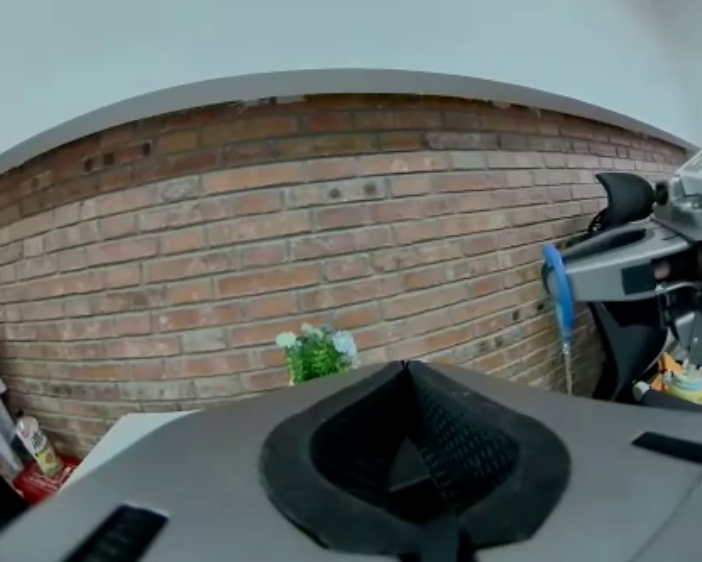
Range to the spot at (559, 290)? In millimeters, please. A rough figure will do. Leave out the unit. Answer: 149
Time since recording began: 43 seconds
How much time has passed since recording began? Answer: 43 seconds
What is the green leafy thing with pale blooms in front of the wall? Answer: a bunch of flowers
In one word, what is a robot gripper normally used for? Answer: grasping
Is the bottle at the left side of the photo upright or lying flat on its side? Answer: upright, leaning slightly
